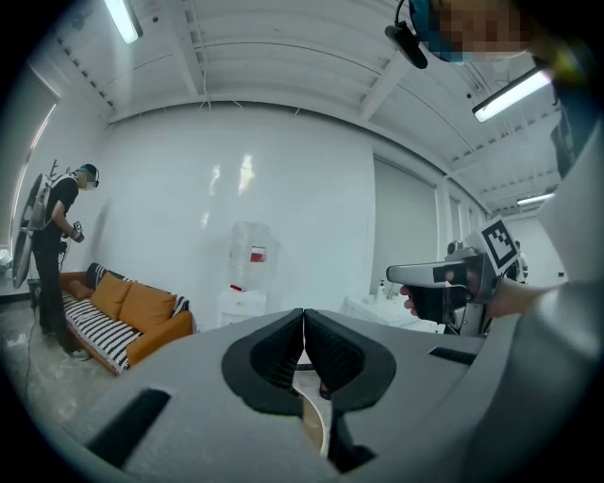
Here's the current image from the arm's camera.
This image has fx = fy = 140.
Is the gap between the camera and the spot at [335, 170] smaller than 200 centimeters?
Answer: Yes
Is the spot at [200, 200] less than 300 centimeters from the camera?
Answer: Yes
please estimate depth for the spot at [312, 238]
Answer: 121.8 centimeters
how far away is the spot at [274, 258] from the camera in this shot
Answer: 114.8 centimeters
Estimate the camera's range to the spot at [374, 153].
Answer: 161.8 centimeters
